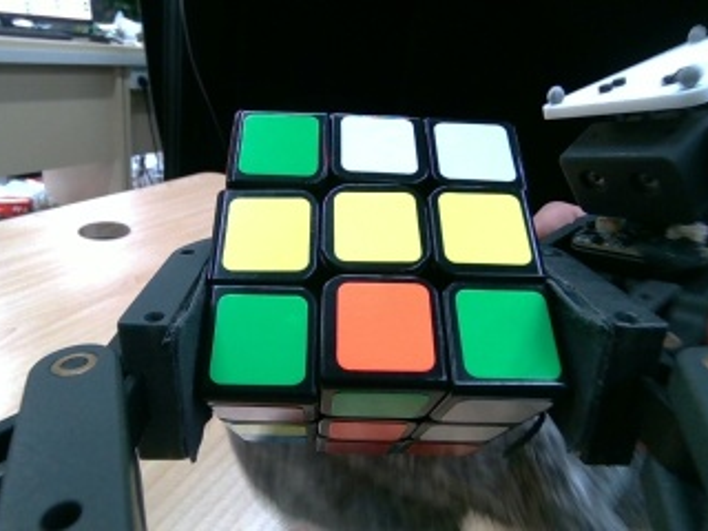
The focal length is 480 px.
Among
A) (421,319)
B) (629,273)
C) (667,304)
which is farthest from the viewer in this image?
(629,273)

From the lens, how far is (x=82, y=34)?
1.744 meters

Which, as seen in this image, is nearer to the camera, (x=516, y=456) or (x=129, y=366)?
(x=129, y=366)

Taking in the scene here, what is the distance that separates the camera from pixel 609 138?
0.172 m

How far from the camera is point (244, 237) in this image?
88 mm

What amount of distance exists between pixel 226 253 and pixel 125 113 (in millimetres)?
1924

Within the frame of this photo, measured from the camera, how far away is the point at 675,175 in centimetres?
15.4

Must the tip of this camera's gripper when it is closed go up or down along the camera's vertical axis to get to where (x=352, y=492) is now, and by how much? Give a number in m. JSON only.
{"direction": "down", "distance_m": 0.105}

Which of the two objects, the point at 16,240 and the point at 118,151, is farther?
the point at 118,151

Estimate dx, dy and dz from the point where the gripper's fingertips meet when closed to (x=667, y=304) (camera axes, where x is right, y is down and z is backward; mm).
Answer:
(95, 4, -40)

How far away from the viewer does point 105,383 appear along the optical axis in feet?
0.206

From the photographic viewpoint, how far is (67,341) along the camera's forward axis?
0.302m

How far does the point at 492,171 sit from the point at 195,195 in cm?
55.0

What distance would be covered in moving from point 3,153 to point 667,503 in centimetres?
181.7

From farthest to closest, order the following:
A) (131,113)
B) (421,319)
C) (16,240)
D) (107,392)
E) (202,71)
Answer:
(131,113) → (202,71) → (16,240) → (421,319) → (107,392)

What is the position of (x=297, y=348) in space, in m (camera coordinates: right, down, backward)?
(-0.010, 0.014, -0.080)

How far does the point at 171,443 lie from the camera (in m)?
0.074

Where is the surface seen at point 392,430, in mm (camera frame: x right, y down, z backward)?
(8, 33, -97)

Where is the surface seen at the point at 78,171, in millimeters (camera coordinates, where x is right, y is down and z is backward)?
(-1101, -376, -1830)

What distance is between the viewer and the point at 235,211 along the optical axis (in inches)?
3.54

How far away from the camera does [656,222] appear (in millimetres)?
172

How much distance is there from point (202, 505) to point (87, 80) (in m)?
1.771

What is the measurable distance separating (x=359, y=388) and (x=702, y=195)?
0.141 m

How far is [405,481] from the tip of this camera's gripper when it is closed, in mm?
173

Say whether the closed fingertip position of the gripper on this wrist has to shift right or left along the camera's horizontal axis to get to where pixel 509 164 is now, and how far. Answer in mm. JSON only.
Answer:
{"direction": "right", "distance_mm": 30}

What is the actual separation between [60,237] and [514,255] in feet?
1.512
